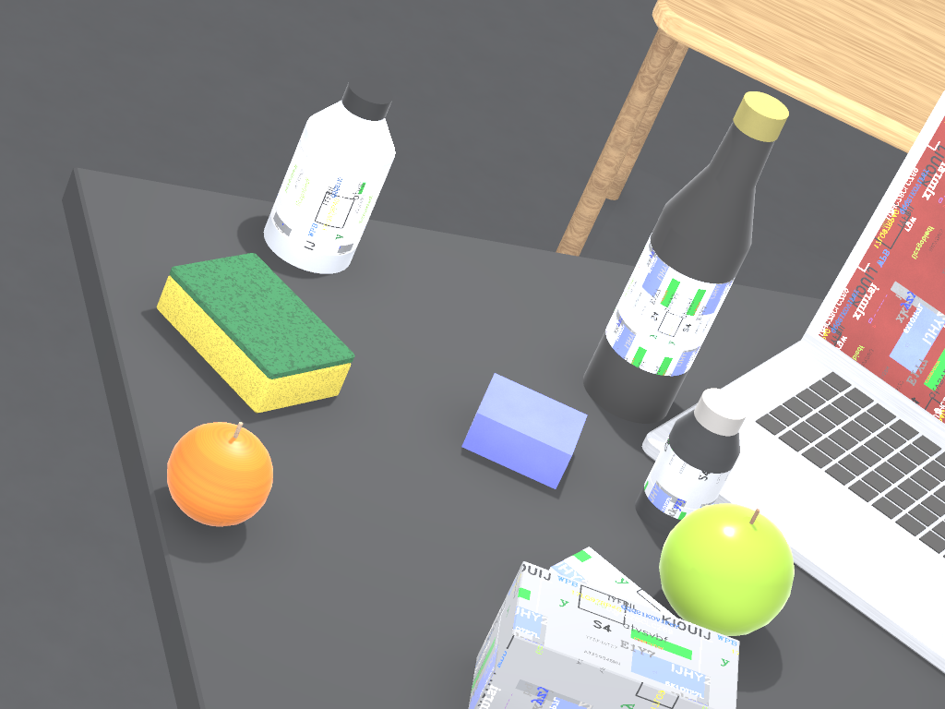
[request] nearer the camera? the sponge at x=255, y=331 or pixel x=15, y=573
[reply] the sponge at x=255, y=331
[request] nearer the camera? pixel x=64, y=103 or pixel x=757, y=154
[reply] pixel x=757, y=154
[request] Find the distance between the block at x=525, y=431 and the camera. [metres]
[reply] 1.98 metres
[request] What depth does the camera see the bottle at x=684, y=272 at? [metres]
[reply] 2.02 metres
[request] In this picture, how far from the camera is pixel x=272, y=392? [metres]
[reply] 1.93 metres
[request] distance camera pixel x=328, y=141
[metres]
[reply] 2.04 metres
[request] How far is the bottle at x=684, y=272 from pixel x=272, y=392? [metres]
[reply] 0.28 metres
